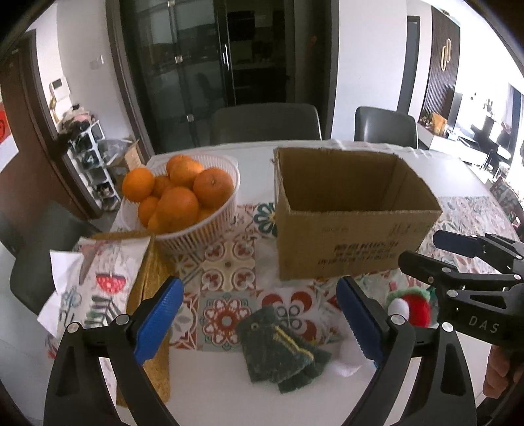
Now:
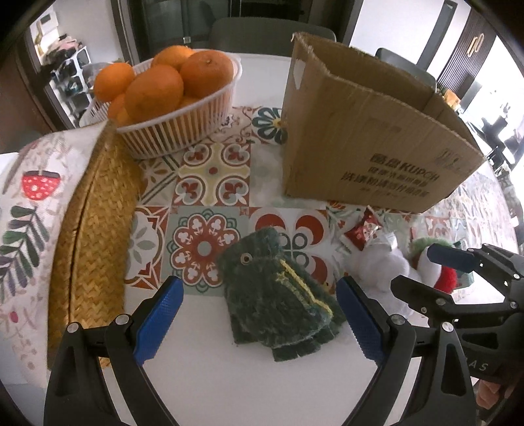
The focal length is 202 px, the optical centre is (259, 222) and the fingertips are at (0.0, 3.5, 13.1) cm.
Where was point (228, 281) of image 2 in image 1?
[244, 341]
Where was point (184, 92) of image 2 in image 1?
[199, 207]
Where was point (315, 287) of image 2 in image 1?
[300, 342]
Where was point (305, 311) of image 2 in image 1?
[293, 356]
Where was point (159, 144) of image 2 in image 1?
[185, 246]
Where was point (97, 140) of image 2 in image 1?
[145, 251]
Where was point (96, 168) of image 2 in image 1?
[146, 270]
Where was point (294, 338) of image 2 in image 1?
[288, 374]
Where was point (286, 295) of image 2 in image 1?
[280, 347]
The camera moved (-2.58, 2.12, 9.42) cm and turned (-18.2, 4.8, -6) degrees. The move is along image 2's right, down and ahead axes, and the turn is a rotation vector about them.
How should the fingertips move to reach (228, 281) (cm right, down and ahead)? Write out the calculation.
Same point in image 1: (244, 341)
Lens distortion: too large to triangulate
Estimated depth ≈ 16.9 cm
Right of the camera ≈ -2.7 cm
Down from the camera ≈ 5.1 cm
From the fingertips = (right, down, depth) − fingertips = (-2.7, 5.1, 16.9) − (0.0, 3.5, 13.1) = (-2.7, 1.6, 3.8) cm
Would closing now pinch that exact spot? no
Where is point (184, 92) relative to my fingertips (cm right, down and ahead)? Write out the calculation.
Same point in image 1: (199, 207)
Lens distortion: too large to triangulate
Estimated depth ≈ 19.6 cm
Right of the camera ≈ -9.2 cm
Down from the camera ≈ -15.9 cm
From the fingertips = (right, down, depth) − fingertips = (-9.2, -15.9, 19.6) − (0.0, 3.5, 13.1) = (-9.2, -19.4, 6.5) cm
Would closing now pinch that exact spot? no
